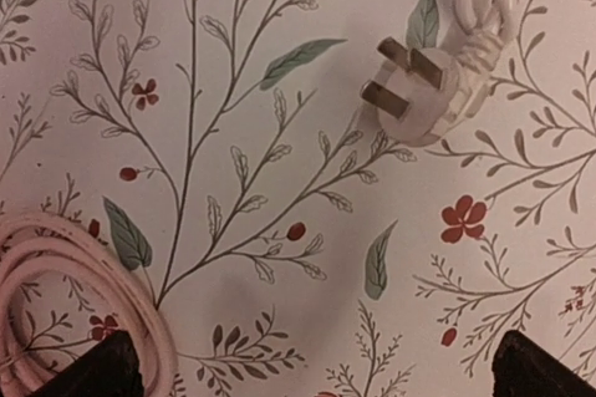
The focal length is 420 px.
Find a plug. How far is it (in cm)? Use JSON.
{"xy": [424, 90], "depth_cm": 13.3}
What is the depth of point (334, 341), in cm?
16.0
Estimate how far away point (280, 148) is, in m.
0.16
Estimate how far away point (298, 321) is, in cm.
16.0
